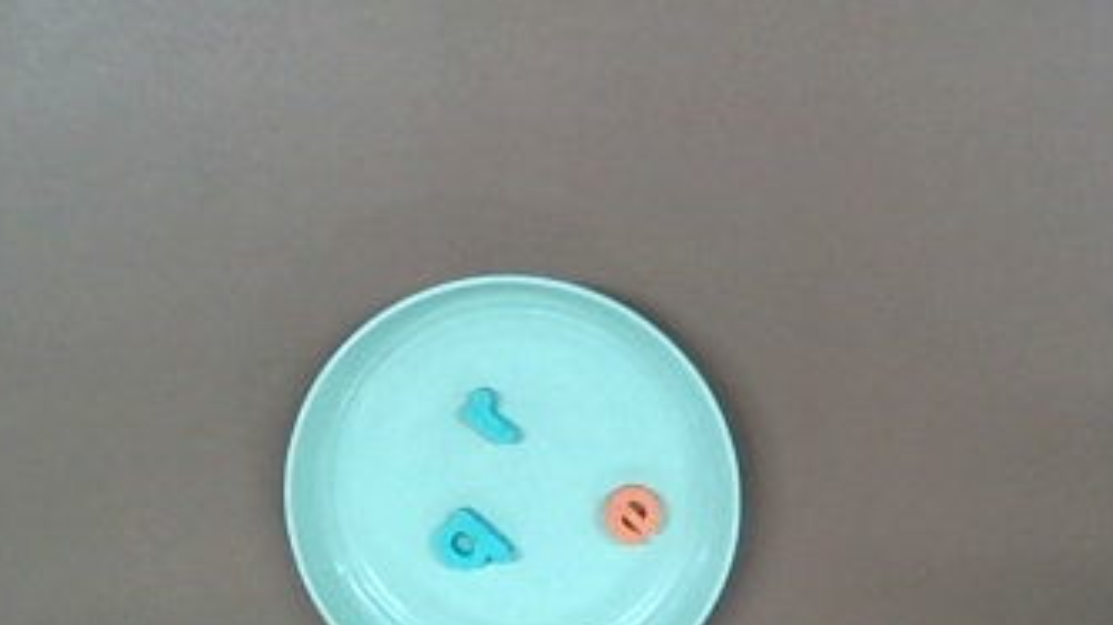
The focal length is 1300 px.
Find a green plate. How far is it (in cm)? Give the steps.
Pixel: (469, 436)
Edge pixels: (285, 496), (740, 496)
Size in pixels = 740 − 285 = 455 px
Real size ≈ 19.9 cm
Depth = focal length × real size / size in pixels = 1300 × 19.9 / 455 = 56.9 cm
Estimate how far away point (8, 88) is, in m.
0.569
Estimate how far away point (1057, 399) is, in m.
0.575
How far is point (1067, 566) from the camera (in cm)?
58.5
